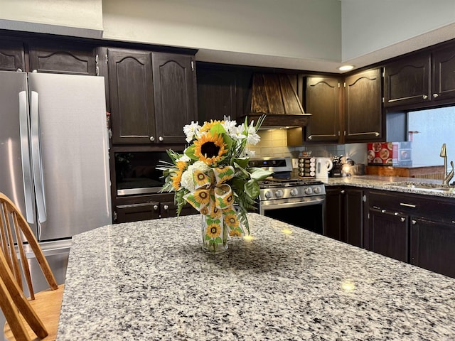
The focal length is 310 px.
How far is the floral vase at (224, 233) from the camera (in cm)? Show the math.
Endpoints: (221, 215), (221, 253)
Real size ≈ 12.4 cm
Size in the image = 253 - 215 = 38 px
Depth = focal length × real size / size in the image = 310 × 12.4 / 38 = 101.2 cm
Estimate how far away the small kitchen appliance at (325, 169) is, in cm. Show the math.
Endpoints: (323, 157), (323, 179)
Real size ≈ 25.4 cm
Size in the image = 179 - 157 = 22 px
Depth = focal length × real size / size in the image = 310 × 25.4 / 22 = 357.9 cm
